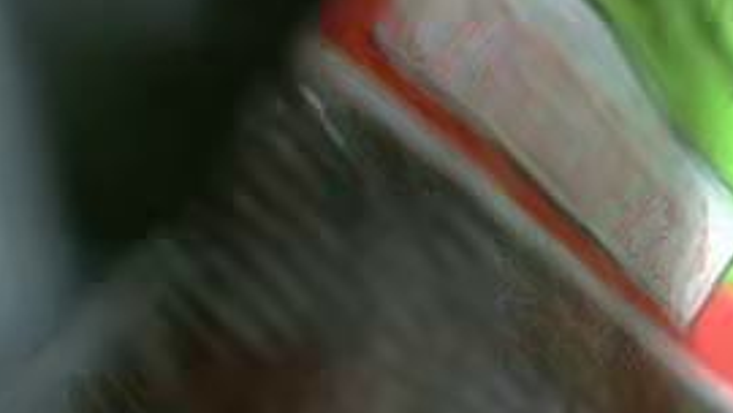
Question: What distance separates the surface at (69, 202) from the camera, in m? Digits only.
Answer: 0.110

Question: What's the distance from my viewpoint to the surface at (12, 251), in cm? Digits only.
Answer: 11.1

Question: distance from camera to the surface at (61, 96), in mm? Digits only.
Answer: 104

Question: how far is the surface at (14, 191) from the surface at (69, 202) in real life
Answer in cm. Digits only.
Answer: 0.7

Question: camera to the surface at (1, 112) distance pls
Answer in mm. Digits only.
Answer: 103

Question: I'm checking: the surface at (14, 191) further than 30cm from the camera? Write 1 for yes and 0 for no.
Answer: 0

